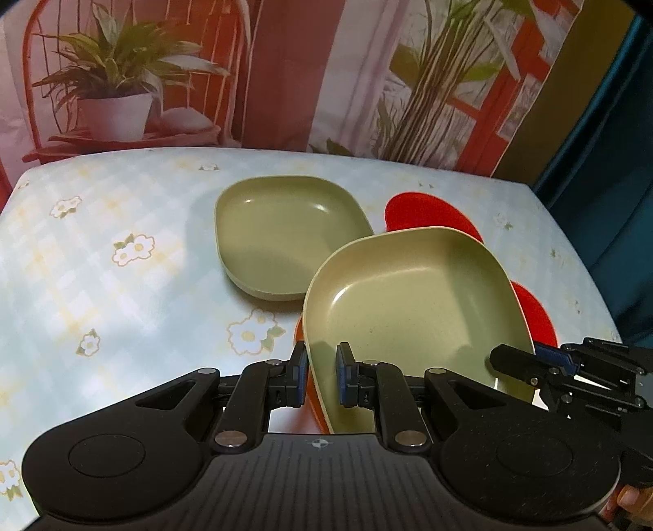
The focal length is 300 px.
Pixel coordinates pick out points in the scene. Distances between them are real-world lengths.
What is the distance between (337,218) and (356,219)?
0.81 inches

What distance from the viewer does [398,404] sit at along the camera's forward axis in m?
0.074

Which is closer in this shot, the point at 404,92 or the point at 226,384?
the point at 226,384

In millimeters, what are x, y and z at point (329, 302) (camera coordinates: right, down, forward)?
(5, 17, 174)

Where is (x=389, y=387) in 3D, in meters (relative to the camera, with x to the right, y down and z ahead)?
(0.020, 0.033, 0.084)

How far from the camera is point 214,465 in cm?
5.1

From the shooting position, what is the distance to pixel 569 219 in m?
0.469

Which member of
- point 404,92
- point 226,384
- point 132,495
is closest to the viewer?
point 132,495

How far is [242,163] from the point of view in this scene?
343mm

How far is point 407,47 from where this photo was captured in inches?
12.59

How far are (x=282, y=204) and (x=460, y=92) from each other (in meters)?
0.339

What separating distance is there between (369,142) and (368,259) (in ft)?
1.122

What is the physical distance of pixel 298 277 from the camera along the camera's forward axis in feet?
0.836

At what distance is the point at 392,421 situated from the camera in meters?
0.066

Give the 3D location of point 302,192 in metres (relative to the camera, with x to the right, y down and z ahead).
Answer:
(-0.017, -0.081, 0.301)

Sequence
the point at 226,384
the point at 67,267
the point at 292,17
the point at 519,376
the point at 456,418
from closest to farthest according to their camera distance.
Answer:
the point at 456,418 → the point at 226,384 → the point at 519,376 → the point at 67,267 → the point at 292,17

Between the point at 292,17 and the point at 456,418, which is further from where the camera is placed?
the point at 292,17

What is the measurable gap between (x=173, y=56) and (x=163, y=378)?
14.98 inches

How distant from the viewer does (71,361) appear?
16.6 centimetres

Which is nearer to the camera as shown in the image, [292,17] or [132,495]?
[132,495]

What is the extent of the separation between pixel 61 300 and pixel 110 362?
81 mm

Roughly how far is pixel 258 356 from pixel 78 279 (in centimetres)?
17.5

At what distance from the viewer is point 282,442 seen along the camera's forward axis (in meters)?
0.060
